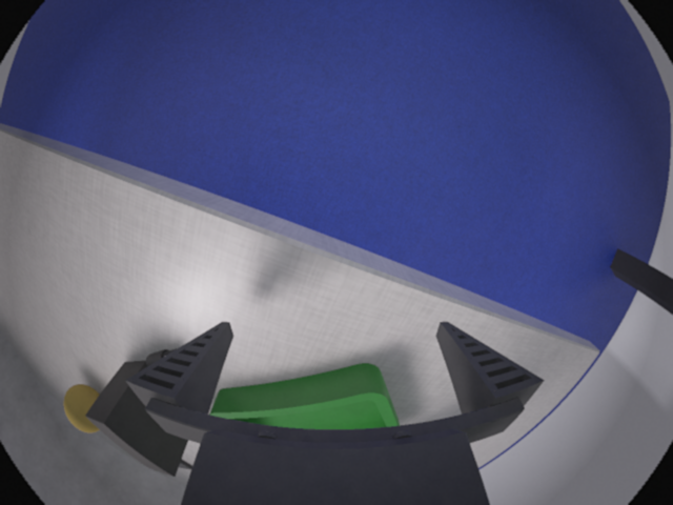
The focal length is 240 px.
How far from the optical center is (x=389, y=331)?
12.3cm

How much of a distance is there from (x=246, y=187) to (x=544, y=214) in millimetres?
1542

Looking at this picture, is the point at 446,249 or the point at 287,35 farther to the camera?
the point at 446,249

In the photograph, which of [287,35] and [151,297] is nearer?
[151,297]

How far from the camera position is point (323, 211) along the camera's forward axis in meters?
0.959

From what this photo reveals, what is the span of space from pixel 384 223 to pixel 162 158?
41.53 inches

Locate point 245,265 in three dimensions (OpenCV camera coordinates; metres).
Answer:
(-0.043, 0.006, 0.107)

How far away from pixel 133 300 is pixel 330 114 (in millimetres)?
916

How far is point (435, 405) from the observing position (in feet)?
0.505

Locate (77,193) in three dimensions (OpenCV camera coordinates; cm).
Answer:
(-16.9, -3.9, 8.6)

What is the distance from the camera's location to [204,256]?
0.105 meters

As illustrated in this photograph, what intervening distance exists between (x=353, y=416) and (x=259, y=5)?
4.401 ft

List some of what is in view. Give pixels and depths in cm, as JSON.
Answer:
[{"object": "box", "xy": [136, 423], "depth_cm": 9.3}, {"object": "tray", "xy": [312, 399], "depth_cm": 11.5}]

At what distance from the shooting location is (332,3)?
630mm

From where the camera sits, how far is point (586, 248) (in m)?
1.073

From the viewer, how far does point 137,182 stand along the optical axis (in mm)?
91

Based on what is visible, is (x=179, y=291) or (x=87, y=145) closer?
(x=179, y=291)

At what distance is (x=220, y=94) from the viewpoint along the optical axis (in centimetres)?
76.3
